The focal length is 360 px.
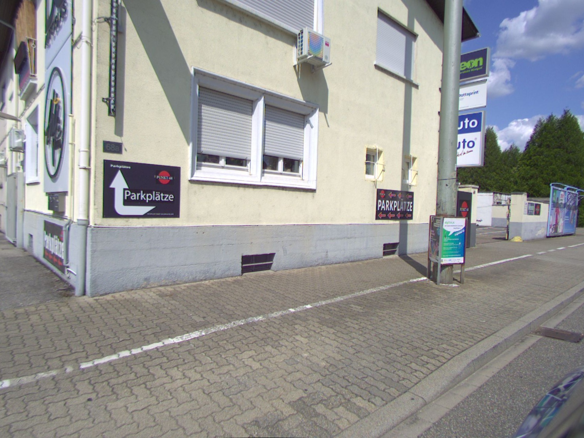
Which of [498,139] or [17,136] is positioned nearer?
[17,136]

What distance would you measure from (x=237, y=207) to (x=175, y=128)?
177 cm

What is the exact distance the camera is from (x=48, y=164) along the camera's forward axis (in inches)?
277

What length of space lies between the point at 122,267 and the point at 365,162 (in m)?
6.40

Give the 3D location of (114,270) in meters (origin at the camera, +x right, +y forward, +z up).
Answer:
(-2.59, 5.11, -0.72)

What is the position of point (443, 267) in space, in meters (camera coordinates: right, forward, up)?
(2.90, 7.20, -0.89)

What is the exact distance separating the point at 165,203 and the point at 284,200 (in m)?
2.61

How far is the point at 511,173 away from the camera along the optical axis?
6024 cm

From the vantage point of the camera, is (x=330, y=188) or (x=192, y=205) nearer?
(x=192, y=205)

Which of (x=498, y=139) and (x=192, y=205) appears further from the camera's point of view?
(x=498, y=139)

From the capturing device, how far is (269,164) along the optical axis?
758cm

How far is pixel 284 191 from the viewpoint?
7473 millimetres

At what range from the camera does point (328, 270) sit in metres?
7.79

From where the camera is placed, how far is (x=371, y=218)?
965cm

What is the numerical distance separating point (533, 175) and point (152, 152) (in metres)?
52.6

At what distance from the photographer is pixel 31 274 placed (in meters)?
6.27

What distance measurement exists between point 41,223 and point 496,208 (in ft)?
108

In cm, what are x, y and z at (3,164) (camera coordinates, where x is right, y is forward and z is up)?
(-1135, 1349, 208)

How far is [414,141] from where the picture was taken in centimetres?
1102

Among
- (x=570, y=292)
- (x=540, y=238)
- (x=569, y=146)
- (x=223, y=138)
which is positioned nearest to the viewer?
(x=223, y=138)

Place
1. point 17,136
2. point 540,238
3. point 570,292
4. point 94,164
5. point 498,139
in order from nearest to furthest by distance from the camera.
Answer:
1. point 94,164
2. point 570,292
3. point 17,136
4. point 540,238
5. point 498,139

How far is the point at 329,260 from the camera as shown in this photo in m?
8.45

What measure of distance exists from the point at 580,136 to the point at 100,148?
181 ft
